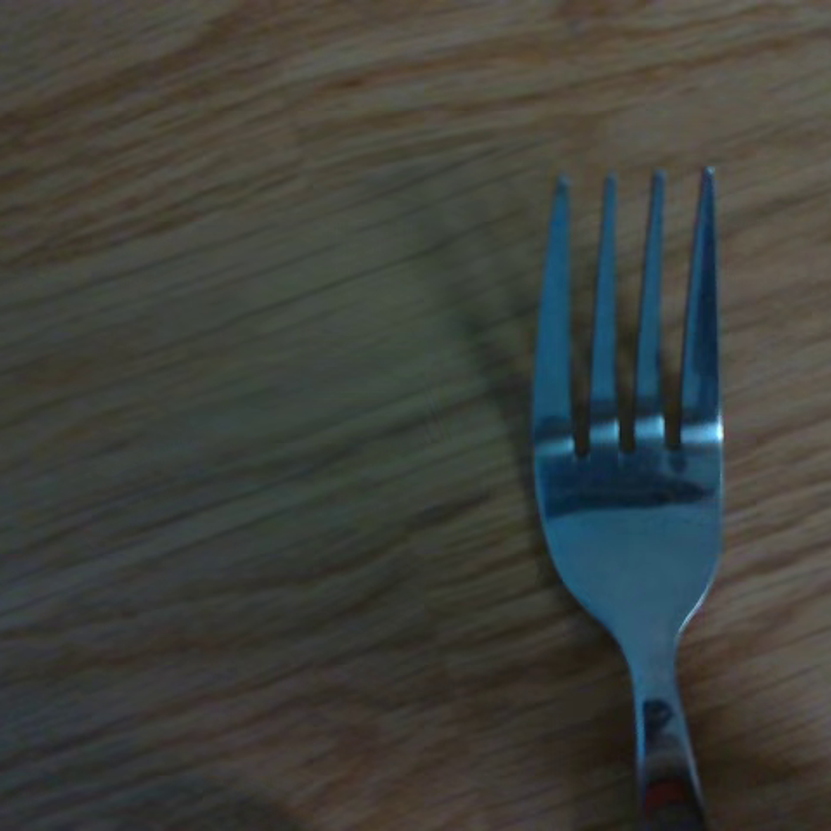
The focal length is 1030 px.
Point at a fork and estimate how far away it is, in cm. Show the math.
Pixel: (629, 509)
Edge pixels: (538, 503), (720, 499)
Size in the image = √((720 − 538)² + (503 − 499)²) = 182 px
True size ≈ 2.5 cm
Distance = focal length × true size ÷ size in the image = 1030 × 2.5 ÷ 182 = 14.1 cm
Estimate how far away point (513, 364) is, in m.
0.153
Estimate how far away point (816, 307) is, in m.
0.155
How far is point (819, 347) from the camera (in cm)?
15.4
